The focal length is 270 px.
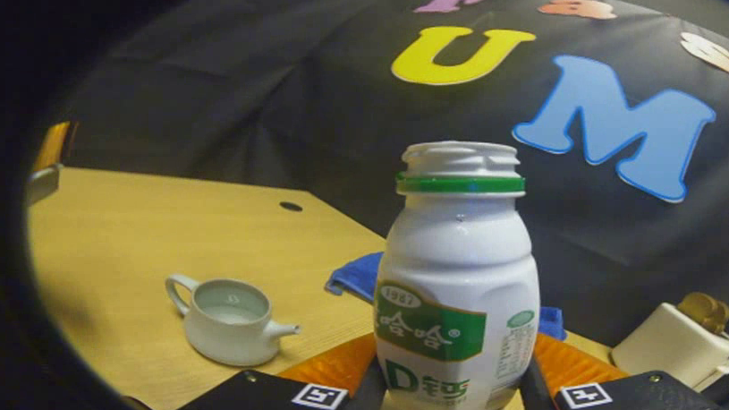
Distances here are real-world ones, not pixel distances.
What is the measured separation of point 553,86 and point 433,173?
1.684 ft

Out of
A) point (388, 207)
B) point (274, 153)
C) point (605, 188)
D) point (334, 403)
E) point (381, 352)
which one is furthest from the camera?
point (274, 153)

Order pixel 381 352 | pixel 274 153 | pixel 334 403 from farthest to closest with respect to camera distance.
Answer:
pixel 274 153 > pixel 381 352 > pixel 334 403

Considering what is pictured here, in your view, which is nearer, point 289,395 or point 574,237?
point 289,395

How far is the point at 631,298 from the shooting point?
26.3 cm

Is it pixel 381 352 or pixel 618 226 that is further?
pixel 618 226

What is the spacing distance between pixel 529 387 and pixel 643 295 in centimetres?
46.6

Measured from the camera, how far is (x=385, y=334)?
8.6 cm

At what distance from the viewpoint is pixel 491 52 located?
453 millimetres

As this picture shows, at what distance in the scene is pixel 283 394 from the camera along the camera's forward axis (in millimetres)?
64

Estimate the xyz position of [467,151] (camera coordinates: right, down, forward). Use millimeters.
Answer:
(29, -18, 74)

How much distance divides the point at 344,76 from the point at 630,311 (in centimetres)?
93.1

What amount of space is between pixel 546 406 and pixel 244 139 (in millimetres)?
928

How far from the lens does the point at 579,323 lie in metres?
0.32

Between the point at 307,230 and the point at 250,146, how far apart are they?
1.603ft

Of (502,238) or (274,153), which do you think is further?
(274,153)

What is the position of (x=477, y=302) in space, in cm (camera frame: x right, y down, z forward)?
(3.0, 3.0, 6.6)

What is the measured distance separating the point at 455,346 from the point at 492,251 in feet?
0.12

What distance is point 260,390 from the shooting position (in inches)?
2.53

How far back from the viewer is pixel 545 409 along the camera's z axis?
46 mm

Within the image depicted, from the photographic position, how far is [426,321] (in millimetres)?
72

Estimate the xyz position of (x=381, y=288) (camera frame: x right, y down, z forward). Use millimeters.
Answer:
(5, 31, 86)

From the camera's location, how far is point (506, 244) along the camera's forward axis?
70mm
